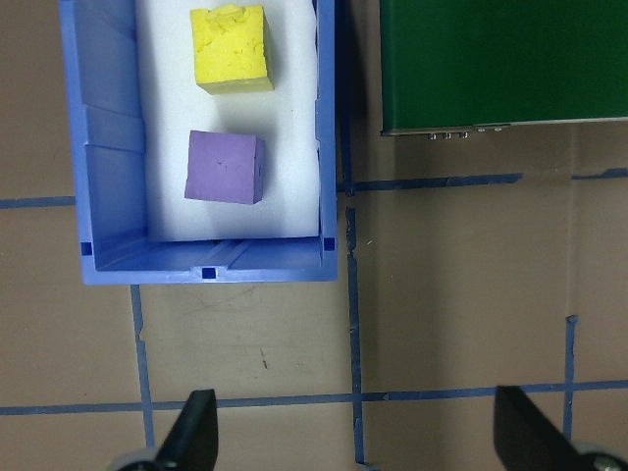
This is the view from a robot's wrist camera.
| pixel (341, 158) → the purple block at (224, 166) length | 13 centimeters |
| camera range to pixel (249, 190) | 40 centimeters |
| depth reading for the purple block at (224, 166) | 40 centimeters |
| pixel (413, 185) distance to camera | 48 centimeters |
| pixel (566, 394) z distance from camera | 51 centimeters |
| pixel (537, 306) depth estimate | 50 centimeters |
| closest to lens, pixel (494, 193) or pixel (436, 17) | pixel (436, 17) |
